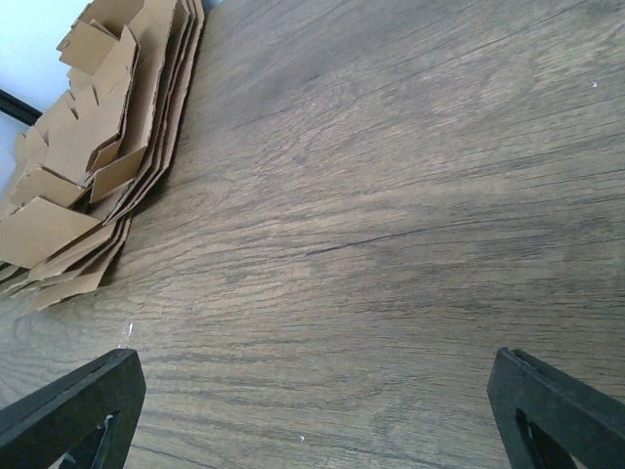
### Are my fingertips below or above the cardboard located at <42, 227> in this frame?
below

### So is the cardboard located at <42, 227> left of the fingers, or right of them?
left

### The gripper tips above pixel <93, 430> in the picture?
yes

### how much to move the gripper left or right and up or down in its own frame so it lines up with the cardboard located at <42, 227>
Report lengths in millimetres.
left: 275 and down: 83

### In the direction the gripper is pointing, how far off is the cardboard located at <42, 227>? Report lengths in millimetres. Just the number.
272

